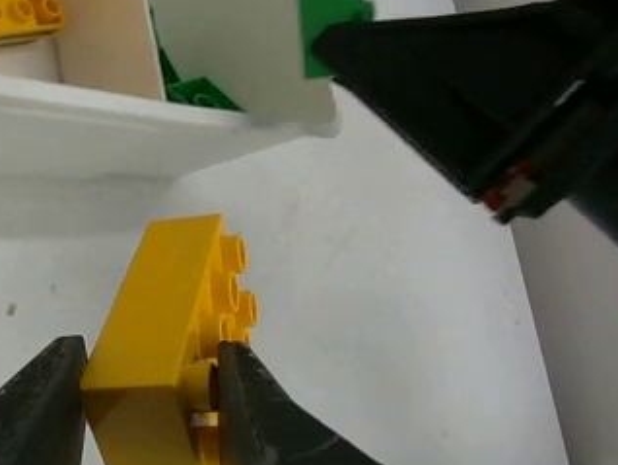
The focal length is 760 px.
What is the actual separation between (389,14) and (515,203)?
43.9 cm

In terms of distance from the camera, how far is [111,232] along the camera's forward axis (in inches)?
13.95

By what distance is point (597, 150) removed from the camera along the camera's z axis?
25.7 cm

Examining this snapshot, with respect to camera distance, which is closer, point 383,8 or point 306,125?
point 306,125

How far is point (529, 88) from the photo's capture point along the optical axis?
268 mm

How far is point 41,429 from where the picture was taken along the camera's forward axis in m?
0.09

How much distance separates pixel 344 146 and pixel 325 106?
0.19 m

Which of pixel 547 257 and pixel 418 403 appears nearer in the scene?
pixel 418 403

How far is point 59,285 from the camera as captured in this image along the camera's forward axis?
0.32m

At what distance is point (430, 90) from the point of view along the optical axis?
0.908 ft

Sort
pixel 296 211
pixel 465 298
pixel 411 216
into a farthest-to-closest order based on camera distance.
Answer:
pixel 465 298, pixel 411 216, pixel 296 211

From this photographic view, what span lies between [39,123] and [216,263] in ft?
0.35

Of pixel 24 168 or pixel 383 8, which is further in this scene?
pixel 383 8

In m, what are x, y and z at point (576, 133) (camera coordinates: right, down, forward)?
(0.086, -0.032, 0.264)

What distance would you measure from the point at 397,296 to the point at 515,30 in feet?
1.02

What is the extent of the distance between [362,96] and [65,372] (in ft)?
0.63

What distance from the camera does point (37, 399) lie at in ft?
0.33

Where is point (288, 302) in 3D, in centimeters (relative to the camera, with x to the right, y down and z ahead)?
(-1.3, 4.2, 45.3)

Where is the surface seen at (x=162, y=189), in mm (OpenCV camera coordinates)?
(-76, -22, 390)

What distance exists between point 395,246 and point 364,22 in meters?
0.31

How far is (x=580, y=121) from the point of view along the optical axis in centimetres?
26.5

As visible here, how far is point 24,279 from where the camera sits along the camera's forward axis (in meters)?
0.31

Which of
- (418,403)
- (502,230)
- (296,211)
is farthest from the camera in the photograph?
(502,230)
